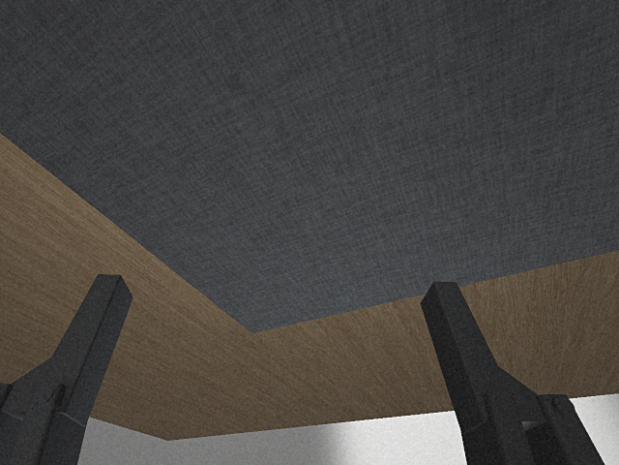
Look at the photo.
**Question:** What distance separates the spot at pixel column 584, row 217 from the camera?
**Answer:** Maybe 13.9 inches.

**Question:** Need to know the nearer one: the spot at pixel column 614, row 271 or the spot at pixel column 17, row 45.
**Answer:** Going with the spot at pixel column 17, row 45.

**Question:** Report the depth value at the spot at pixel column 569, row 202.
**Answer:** It's 13.3 inches away.

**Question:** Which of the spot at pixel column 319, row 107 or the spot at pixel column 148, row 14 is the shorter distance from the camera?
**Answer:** The spot at pixel column 148, row 14 is in front.

